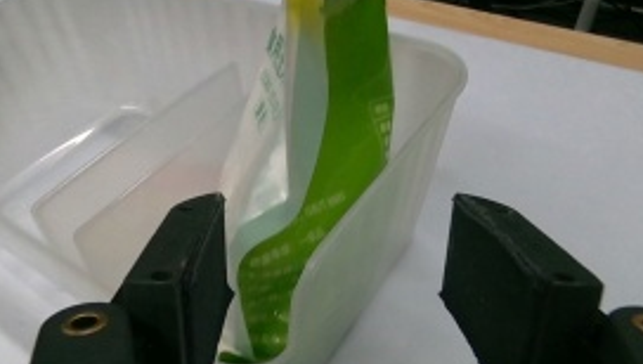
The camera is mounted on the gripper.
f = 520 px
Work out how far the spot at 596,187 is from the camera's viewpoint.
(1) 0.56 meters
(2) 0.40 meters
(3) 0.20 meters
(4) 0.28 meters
(4)
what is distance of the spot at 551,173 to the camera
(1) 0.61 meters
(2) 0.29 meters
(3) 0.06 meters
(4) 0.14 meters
(2)
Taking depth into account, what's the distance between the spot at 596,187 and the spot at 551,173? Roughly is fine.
0.02 meters
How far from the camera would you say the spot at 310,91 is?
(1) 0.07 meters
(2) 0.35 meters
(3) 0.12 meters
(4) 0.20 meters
(3)
